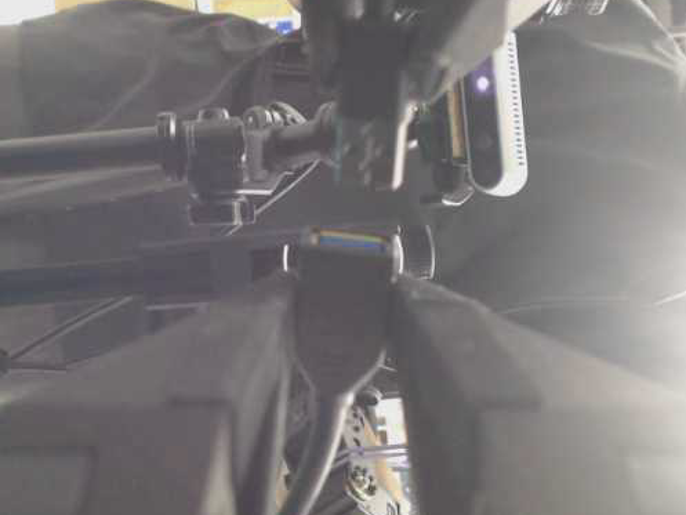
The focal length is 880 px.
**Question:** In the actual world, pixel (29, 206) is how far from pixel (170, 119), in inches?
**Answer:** 10.7

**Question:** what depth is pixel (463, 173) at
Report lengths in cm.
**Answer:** 47.4

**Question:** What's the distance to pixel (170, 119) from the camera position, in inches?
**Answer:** 20.3

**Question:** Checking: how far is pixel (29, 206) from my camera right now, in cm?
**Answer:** 72.9

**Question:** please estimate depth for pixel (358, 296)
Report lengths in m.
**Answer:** 0.162

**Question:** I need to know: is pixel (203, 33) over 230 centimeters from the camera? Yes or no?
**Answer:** no

